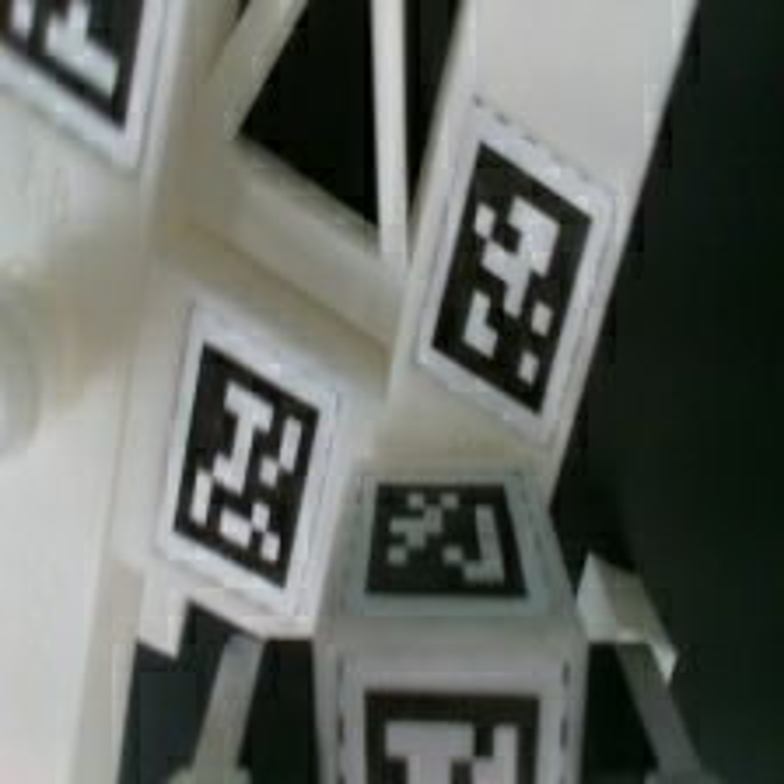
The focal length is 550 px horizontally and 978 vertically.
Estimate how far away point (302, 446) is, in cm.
9.1
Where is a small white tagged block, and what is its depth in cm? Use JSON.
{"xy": [250, 442], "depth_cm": 9.0}
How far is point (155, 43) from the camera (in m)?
0.080
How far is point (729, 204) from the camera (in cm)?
18.8
